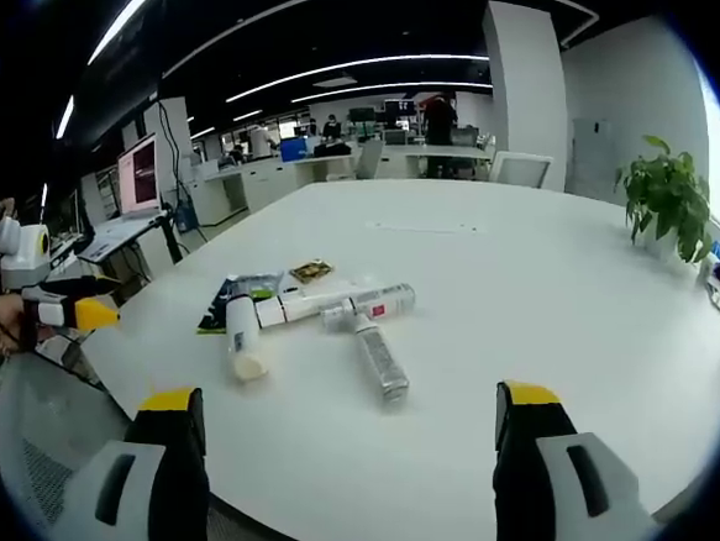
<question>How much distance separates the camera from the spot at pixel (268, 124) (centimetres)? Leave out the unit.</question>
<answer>525.5</answer>
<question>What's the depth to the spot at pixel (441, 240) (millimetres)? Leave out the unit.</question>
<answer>526</answer>
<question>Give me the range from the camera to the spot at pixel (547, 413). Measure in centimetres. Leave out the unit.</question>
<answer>6.7</answer>
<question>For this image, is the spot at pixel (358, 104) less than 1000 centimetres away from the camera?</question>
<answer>yes</answer>
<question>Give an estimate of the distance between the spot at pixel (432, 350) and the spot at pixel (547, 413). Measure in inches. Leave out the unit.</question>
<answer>8.4</answer>
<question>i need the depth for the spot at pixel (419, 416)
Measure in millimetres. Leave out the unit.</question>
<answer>208</answer>
